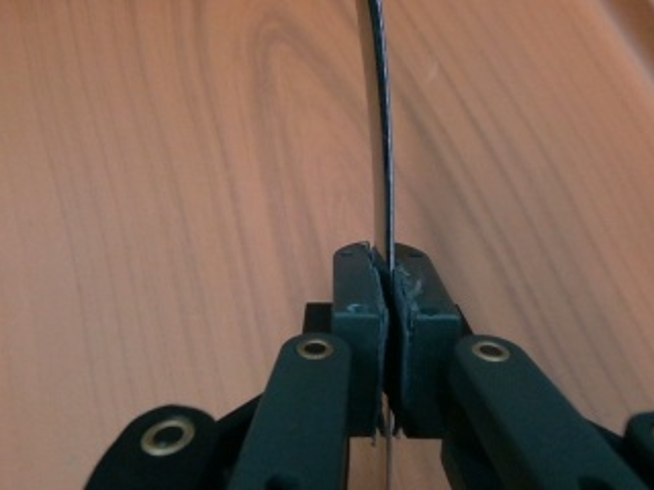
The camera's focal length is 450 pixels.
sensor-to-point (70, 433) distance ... 0.119 m.
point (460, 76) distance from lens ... 0.149 m.
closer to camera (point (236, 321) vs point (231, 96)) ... Point (236, 321).
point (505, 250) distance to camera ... 0.130 m.
